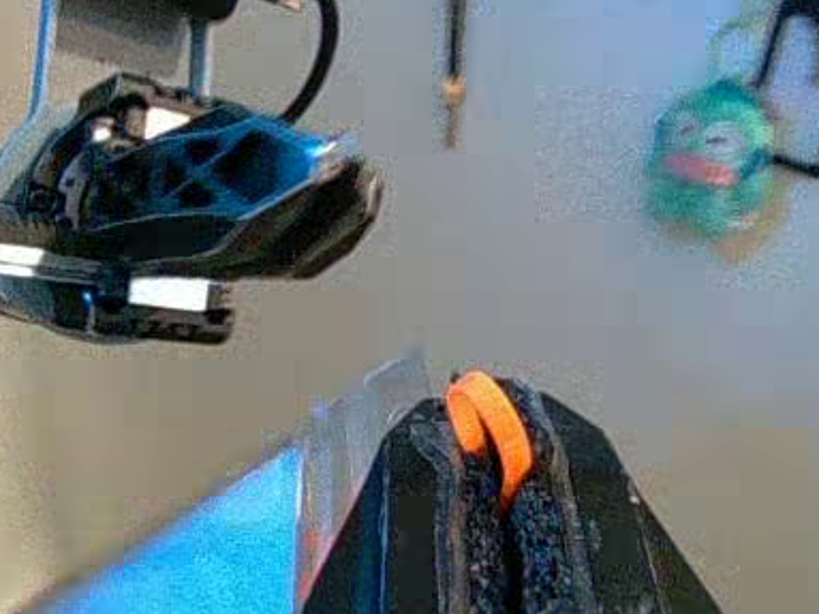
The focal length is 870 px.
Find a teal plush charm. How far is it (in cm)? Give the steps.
Position in the image: (713, 142)
Edges: (706, 236), (714, 82)
Span in pixels = √((714 - 706)² + (236 - 82)²) = 154 px
Physical span ≈ 9.9 cm
Distance from the camera = focal length · physical span / span in pixels = 870 · 9.9 / 154 = 55.9 cm
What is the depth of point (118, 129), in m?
0.208
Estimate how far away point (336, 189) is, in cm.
15.7
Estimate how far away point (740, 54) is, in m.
0.546
